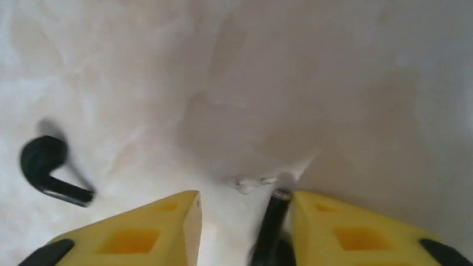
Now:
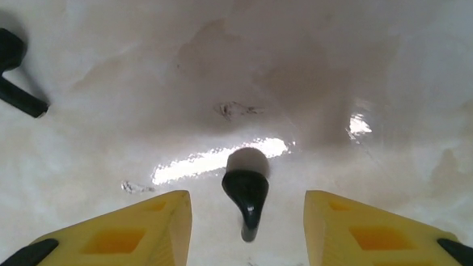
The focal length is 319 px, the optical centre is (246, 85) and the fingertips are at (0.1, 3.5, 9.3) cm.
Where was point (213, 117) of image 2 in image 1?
[228, 192]
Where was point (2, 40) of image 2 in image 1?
[45, 145]
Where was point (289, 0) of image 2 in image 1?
[263, 54]
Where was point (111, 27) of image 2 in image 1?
[119, 117]
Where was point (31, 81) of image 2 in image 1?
[78, 174]
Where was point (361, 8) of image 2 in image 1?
[348, 43]
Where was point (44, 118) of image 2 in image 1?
[93, 206]
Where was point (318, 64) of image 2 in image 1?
[317, 120]
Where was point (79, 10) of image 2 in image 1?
[92, 107]
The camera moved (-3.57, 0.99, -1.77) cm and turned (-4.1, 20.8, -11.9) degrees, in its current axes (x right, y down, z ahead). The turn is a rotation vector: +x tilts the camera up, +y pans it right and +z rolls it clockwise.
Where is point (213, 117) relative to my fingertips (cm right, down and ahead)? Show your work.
Same point in image 1: (228, 192)
Lens distortion: small
With the camera's turn undone = (228, 192) rotated by (4.1, -20.8, 11.9) degrees = (84, 158)
Disparity in x = 84 - 213 = -129 px
Pixels from centre = 84 - 246 = -162 px
Depth = (focal length * move right - pixels from centre * move ahead) / disparity = (319 * (-3.57) - (-162) * (-1.77)) / (-129) = (-1138.83 - 286.74) / (-129) = -1425.57 / (-129) = 11.1 cm
Right of the camera = (x - centre x) * depth / focal length = (213 - 246) * 11.1 / 319 = -1.1 cm
Down from the camera = (y - centre y) * depth / focal length = (117 - 85) * 11.1 / 319 = 1.1 cm
From the fingertips = (right, down, depth) - fingertips = (-1.1, 1.1, 11.1) - (0.1, 3.5, 9.3) = (-1.2, -2.4, 1.8) cm
If I closed now, would that point be between the fingertips? no
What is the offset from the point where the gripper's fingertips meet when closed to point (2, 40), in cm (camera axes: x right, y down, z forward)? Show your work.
Same point in image 1: (45, 145)
Lens distortion: small
With the camera's turn undone = (45, 145) rotated by (4.1, -20.8, 11.9) degrees = (-185, 66)
Disparity in x = -185 - 2 = -187 px
Pixels from centre = -185 - 246 = -431 px
Depth = (focal length * move right - pixels from centre * move ahead) / disparity = (319 * (-3.57) - (-431) * (-1.77)) / (-187) = (-1138.83 - 762.87) / (-187) = -1901.7 / (-187) = 10.2 cm
Right of the camera = (x - centre x) * depth / focal length = (2 - 246) * 10.2 / 319 = -7.8 cm
Down from the camera = (y - centre y) * depth / focal length = (40 - 85) * 10.2 / 319 = -1.4 cm
From the fingertips = (right, down, depth) - fingertips = (-7.8, -1.4, 10.2) - (0.1, 3.5, 9.3) = (-7.9, -4.9, 0.9) cm
If I closed now, would that point be between the fingertips? no
